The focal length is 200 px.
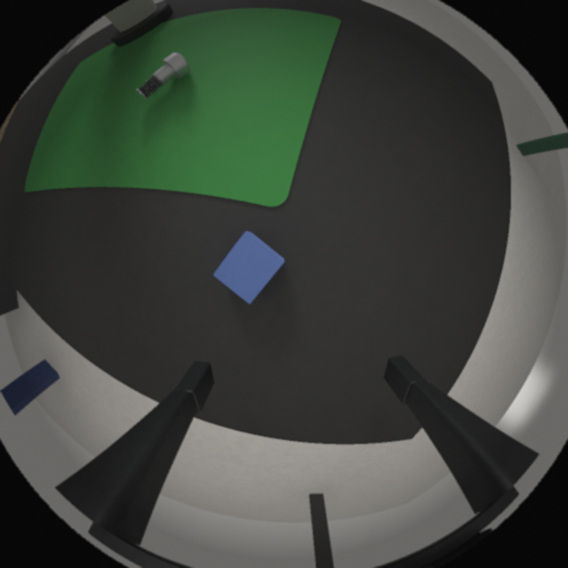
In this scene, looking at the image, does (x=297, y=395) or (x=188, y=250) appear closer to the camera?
(x=188, y=250)

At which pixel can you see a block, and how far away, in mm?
(249,267), 100 mm

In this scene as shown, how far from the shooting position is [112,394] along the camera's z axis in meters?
1.00

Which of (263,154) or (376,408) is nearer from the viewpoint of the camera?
(263,154)

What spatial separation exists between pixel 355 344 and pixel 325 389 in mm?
45

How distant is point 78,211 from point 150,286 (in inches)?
4.57

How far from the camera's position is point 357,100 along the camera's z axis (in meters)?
0.09

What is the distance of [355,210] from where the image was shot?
11.2 centimetres

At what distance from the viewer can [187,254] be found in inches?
4.60

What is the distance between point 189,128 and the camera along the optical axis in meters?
0.10

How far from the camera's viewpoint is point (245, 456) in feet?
3.62

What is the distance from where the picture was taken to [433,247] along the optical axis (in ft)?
0.38

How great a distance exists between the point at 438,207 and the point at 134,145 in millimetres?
234

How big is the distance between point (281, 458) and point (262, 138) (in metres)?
1.73

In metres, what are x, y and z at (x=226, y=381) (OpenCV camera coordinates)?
(-0.044, 0.075, 0.137)

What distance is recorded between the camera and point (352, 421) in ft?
0.49

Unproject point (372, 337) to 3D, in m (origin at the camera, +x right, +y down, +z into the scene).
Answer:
(0.063, 0.038, 0.130)
